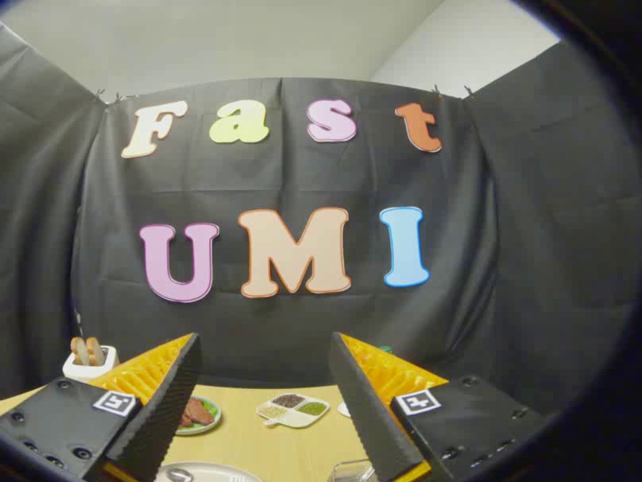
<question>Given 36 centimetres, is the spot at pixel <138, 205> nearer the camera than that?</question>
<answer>no</answer>
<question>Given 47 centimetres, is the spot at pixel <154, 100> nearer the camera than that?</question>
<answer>no</answer>
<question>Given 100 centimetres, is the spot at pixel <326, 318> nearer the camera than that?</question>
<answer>yes</answer>
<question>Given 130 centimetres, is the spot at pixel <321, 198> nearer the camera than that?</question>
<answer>yes</answer>
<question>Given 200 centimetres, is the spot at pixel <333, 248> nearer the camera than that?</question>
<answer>yes</answer>
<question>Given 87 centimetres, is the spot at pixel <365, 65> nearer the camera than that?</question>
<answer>no</answer>
